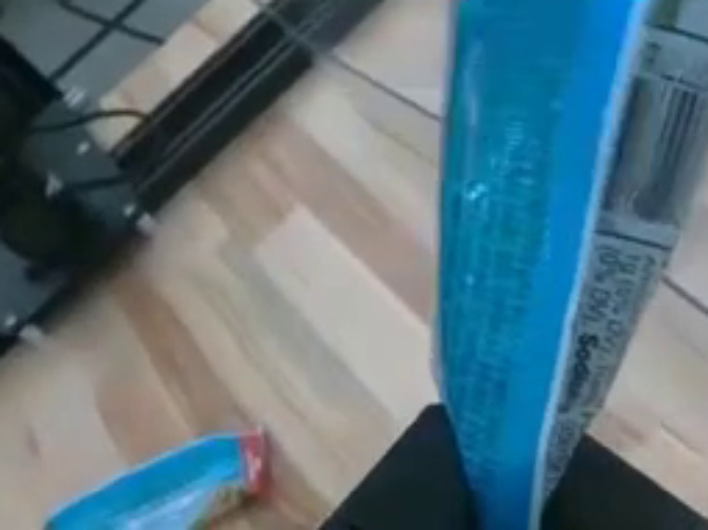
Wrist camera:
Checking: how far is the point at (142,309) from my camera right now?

about 58.3 cm

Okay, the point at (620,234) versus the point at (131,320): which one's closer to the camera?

the point at (620,234)

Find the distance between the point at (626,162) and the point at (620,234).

about 0.6 cm

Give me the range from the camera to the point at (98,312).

about 60.5 cm

